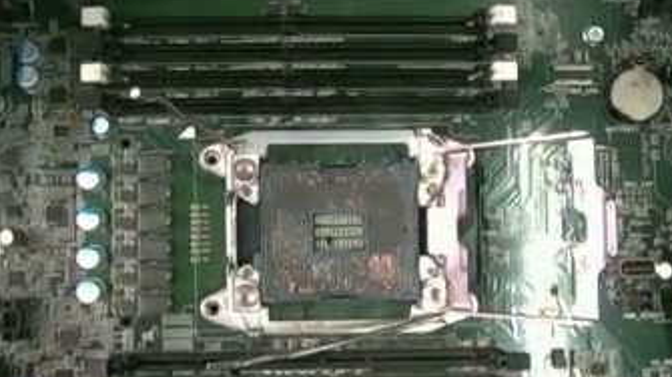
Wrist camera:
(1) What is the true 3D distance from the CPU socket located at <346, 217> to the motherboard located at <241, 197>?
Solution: Roughly 3.9 centimeters.
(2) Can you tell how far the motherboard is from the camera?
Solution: About 29.7 centimeters from the camera.
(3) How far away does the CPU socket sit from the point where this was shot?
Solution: About 29.7 centimeters.
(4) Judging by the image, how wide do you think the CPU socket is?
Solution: Something like 8.6 centimeters.
